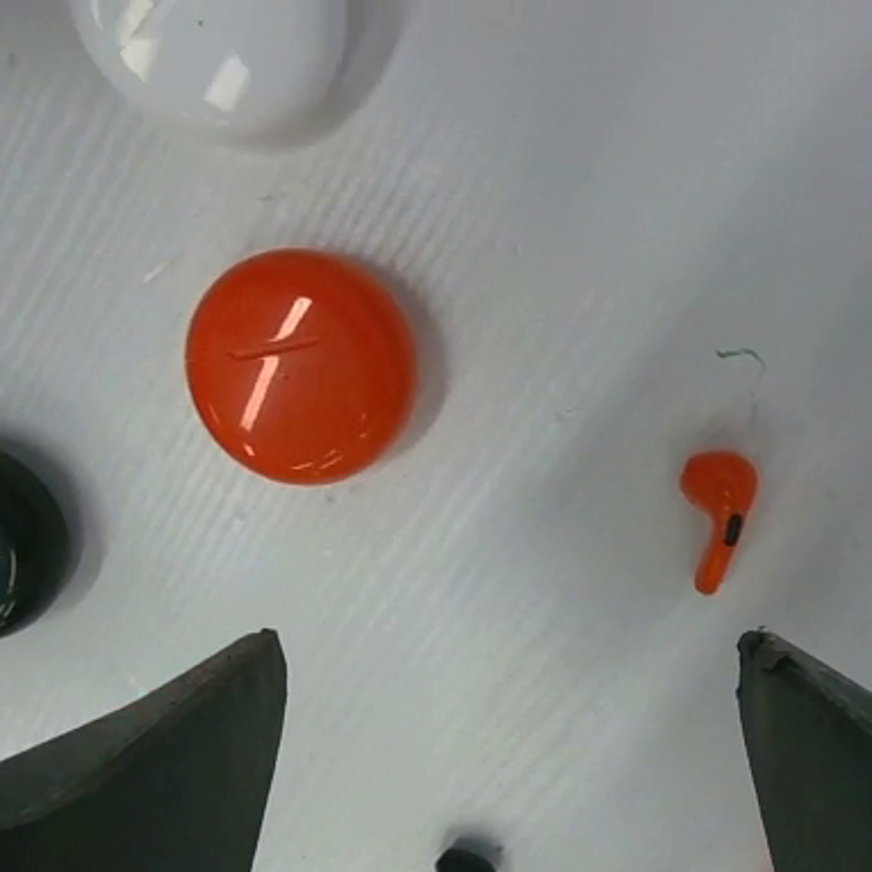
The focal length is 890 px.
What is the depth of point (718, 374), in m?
0.190
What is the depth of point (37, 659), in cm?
22.9
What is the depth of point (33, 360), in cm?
20.6
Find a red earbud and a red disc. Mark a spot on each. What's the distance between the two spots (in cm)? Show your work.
Red earbud: at (720, 479), depth ≈ 18.8 cm
Red disc: at (301, 347), depth ≈ 17.7 cm
Offset across the image ≈ 9.0 cm
Depth offset = 18.8 - 17.7 = 1.1 cm
Distance = √(offset across the image² + depth offset²) = √(9.0² + 1.1²) = 9.1 cm
